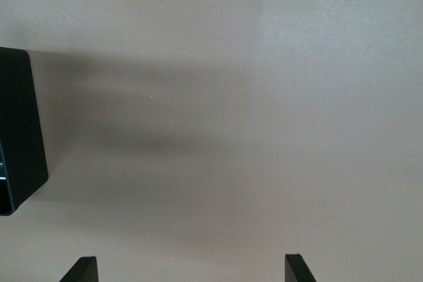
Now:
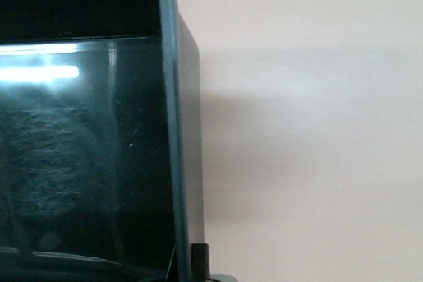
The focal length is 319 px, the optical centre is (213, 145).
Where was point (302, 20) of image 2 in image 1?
out of view
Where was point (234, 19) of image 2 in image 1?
out of view
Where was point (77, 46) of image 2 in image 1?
out of view
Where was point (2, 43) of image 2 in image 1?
out of view
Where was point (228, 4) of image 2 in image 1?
out of view
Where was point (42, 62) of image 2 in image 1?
out of view
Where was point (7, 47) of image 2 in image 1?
out of view
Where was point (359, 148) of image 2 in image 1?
out of view
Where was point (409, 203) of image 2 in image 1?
out of view
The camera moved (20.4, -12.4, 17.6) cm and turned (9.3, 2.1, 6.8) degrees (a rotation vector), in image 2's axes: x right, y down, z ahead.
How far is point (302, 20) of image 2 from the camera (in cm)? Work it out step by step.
Same point in image 1: out of view, so can't triangulate
Estimated depth ≈ 26.1 cm
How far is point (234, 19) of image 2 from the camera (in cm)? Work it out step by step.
Same point in image 1: out of view, so can't triangulate
Estimated depth ≈ 26.3 cm
